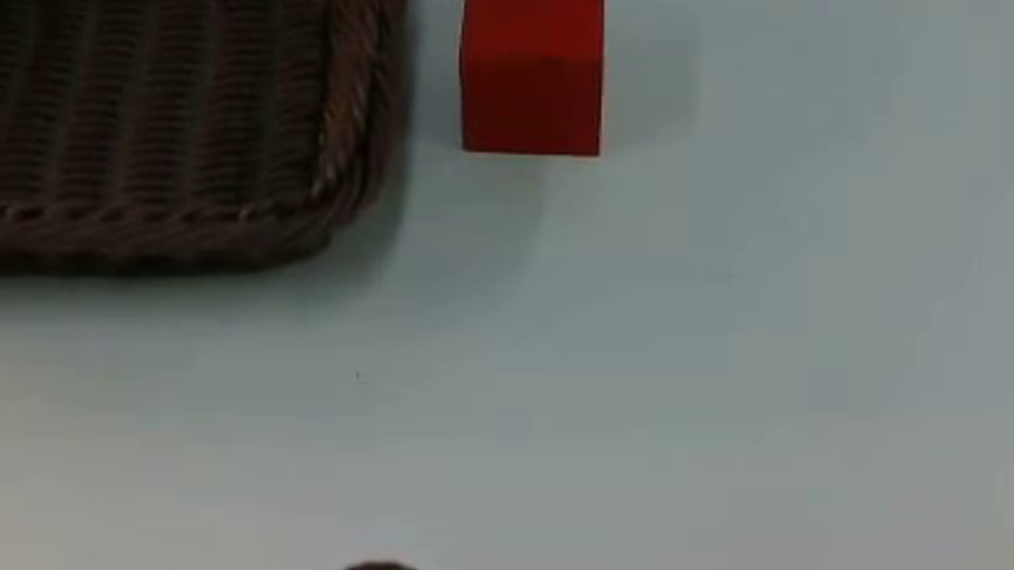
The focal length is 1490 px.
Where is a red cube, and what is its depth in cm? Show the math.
Position in the image: (534, 11)
Opposite edges: (462, 55), (602, 59)
Size in pixels = sqrt((602 - 462)^2 + (59 - 55)^2) = 140 px
Actual size: about 4.6 cm
Distance = focal length * actual size / size in pixels = 1490 * 4.6 / 140 = 49.0 cm
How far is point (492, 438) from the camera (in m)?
0.449
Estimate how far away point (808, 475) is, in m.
0.438
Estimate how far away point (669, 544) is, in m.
0.425
